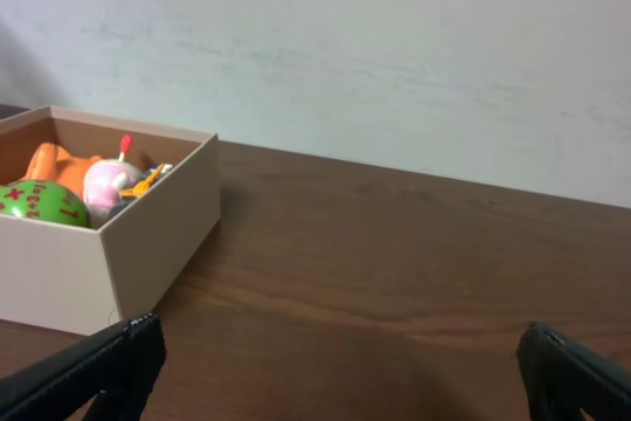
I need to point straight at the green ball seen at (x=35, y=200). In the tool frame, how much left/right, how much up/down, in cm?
You'd move 21.5 centimeters left and 3.4 centimeters down.

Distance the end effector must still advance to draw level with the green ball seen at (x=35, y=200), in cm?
17.0 centimeters forward.

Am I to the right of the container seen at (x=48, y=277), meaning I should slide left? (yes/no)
Yes.

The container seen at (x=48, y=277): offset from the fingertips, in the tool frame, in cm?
Move the gripper 19.7 centimeters left, 7.7 centimeters down and 13.9 centimeters forward.

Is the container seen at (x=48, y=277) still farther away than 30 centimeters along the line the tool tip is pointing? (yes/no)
No.

